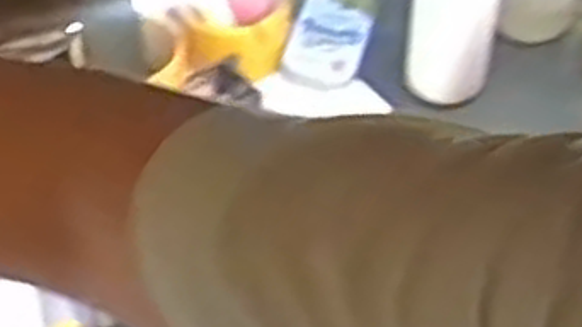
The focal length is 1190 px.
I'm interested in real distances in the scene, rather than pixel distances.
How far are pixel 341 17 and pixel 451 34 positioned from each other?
0.121 m

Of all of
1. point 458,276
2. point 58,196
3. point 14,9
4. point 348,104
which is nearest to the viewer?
point 458,276

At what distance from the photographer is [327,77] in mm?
1011

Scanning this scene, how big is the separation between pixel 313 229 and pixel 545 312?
0.073 metres

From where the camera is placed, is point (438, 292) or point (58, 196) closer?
point (438, 292)

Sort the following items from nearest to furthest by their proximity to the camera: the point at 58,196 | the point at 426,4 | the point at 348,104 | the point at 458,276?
the point at 458,276 < the point at 58,196 < the point at 426,4 < the point at 348,104

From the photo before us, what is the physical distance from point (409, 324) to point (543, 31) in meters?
0.783

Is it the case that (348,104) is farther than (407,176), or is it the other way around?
(348,104)

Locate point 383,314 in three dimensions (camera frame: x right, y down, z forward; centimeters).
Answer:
(2.5, 4.1, 32.5)

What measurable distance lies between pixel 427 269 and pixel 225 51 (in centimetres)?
68.4

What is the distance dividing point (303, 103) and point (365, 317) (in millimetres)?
694

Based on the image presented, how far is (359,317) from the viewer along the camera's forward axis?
32.7cm

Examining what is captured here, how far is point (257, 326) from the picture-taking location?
340 millimetres

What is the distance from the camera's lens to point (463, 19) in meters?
0.938

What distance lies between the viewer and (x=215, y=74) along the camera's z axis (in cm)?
96.4

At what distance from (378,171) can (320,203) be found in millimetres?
18

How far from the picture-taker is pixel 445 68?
0.979m

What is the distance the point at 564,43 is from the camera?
1115 millimetres

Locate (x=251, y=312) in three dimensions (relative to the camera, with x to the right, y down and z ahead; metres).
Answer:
(-0.012, 0.043, 0.340)

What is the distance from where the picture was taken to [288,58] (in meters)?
1.010

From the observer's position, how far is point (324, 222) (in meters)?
0.328

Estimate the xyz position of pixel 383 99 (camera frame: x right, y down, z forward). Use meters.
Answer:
(0.079, -0.054, 1.007)

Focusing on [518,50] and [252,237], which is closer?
[252,237]
